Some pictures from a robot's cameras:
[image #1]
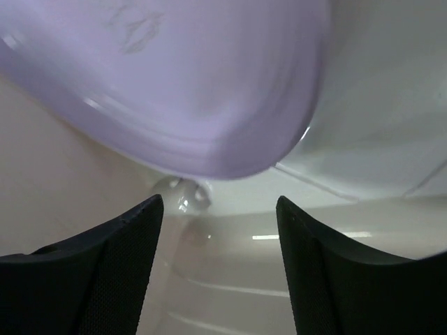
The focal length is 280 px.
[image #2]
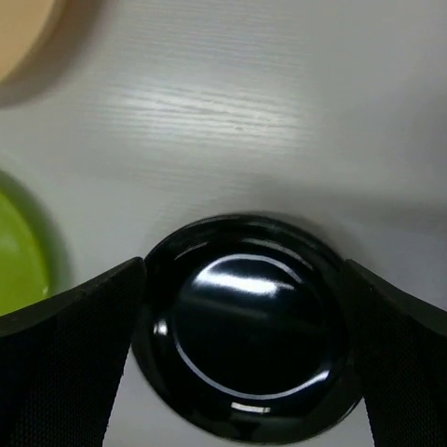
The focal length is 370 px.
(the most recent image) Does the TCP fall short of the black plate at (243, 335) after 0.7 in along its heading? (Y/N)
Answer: N.
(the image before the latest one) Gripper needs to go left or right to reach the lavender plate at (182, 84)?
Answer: Left.
